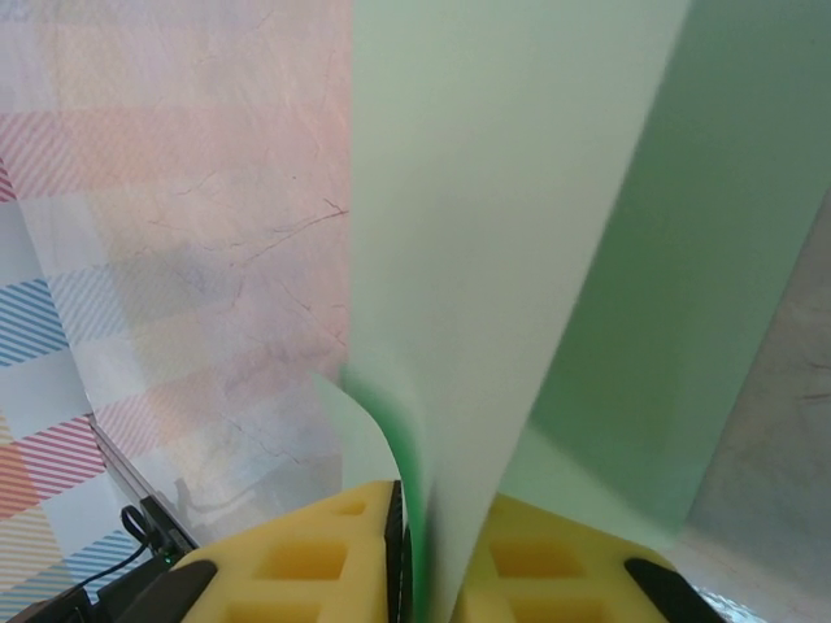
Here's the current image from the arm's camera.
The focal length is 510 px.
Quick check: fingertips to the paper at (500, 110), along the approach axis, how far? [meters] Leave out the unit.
0.028
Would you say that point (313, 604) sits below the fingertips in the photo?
yes
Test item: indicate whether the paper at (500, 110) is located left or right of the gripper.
right
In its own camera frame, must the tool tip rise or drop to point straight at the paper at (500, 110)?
up
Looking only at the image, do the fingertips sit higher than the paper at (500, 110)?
no
